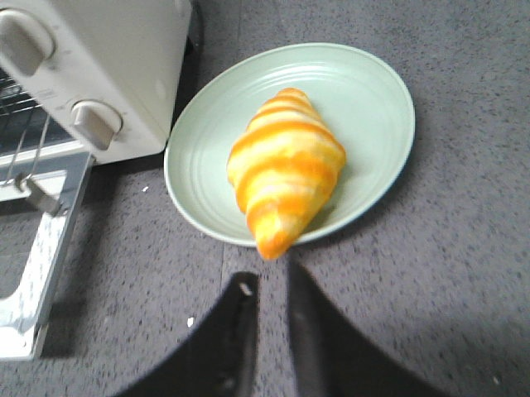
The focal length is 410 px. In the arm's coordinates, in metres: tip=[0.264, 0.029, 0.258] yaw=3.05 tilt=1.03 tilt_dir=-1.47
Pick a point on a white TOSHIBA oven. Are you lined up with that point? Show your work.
White TOSHIBA oven: pixel (91, 70)
Spot straight below the gripper: (355, 394)
Gap right in the image ≈ -0.125 m
Gap up in the image ≈ 0.179 m
Image right, in the arm's axes = (cos(yaw), sin(yaw)) = (cos(3.05), sin(3.05)) = (-0.996, 0.091)
Image up, in the arm's axes = (-sin(yaw), cos(yaw)) = (-0.091, -0.996)
Move = gap right * image right + gap up * image up = -0.125 * (-0.996, 0.091) + 0.179 * (-0.091, -0.996) = (0.108, -0.190) m
Target = tip + move = (0.264, 0.029) + (0.108, -0.190) = (0.372, -0.161) m
Length of the move = sqrt(0.108^2 + (-0.190)^2) = 0.219 m
Lined up (within 0.02 m)? 0.219 >= 0.02, so no
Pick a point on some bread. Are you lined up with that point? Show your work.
Bread: pixel (286, 161)
Spot straight below the gripper: (355, 394)
Gap right in the image ≈ -0.015 m
Gap up in the image ≈ 0.121 m
Image right, in the arm's axes = (cos(yaw), sin(yaw)) = (cos(3.05), sin(3.05)) = (-0.996, 0.091)
Image up, in the arm's axes = (-sin(yaw), cos(yaw)) = (-0.091, -0.996)
Move = gap right * image right + gap up * image up = -0.015 * (-0.996, 0.091) + 0.121 * (-0.091, -0.996) = (0.004, -0.122) m
Target = tip + move = (0.264, 0.029) + (0.004, -0.122) = (0.268, -0.093) m
Length of the move = sqrt(0.004^2 + (-0.122)^2) = 0.122 m
Lined up (within 0.02 m)? 0.122 >= 0.02, so no
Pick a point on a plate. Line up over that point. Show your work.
Plate: pixel (361, 98)
Spot straight below the gripper: (355, 394)
Gap right in the image ≈ 0.038 m
Gap up in the image ≈ 0.212 m
Image right, in the arm's axes = (cos(yaw), sin(yaw)) = (cos(3.05), sin(3.05)) = (-0.996, 0.091)
Image up, in the arm's axes = (-sin(yaw), cos(yaw)) = (-0.091, -0.996)
Move = gap right * image right + gap up * image up = 0.038 * (-0.996, 0.091) + 0.212 * (-0.091, -0.996) = (-0.057, -0.208) m
Target = tip + move = (0.264, 0.029) + (-0.057, -0.208) = (0.207, -0.179) m
Length of the move = sqrt((-0.057)^2 + (-0.208)^2) = 0.216 m
Lined up before the move (within 0.02 m)? 0.216 >= 0.02, so no
